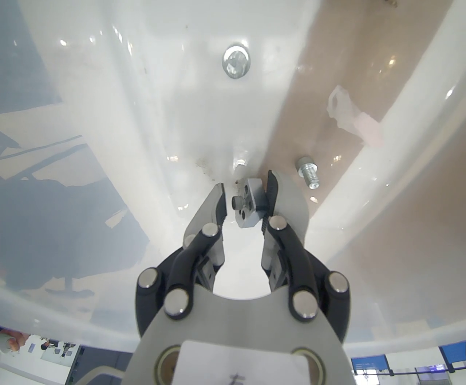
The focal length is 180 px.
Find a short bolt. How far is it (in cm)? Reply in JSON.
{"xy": [308, 171], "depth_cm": 11.5}
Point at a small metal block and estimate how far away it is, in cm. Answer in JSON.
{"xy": [248, 211], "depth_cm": 11.7}
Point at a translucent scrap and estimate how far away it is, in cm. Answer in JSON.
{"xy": [351, 116], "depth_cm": 10.0}
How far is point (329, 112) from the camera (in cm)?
9.9
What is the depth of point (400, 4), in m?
0.065
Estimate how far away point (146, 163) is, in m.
0.119
